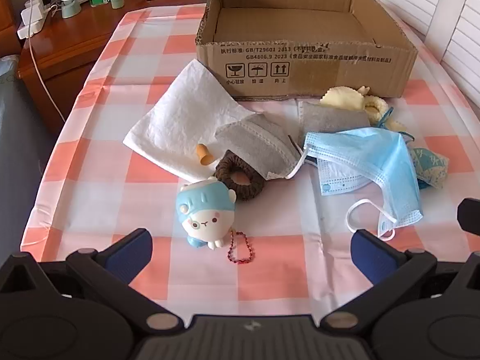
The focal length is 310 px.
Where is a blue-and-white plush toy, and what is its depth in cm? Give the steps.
Position in the image: (204, 205)
Edges: (176, 209), (233, 215)
Size in the image = sqrt((233 - 176)^2 + (215 - 209)^2) = 57 px
Physical size ≈ 4.4 cm
Depth = focal length * physical size / size in the image = 310 * 4.4 / 57 = 23.9 cm
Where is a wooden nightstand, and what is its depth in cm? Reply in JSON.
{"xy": [68, 46], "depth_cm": 55.1}
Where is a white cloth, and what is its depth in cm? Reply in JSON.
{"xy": [186, 118], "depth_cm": 30.3}
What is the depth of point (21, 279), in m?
0.067
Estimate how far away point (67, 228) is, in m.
0.243
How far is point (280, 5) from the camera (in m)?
0.487
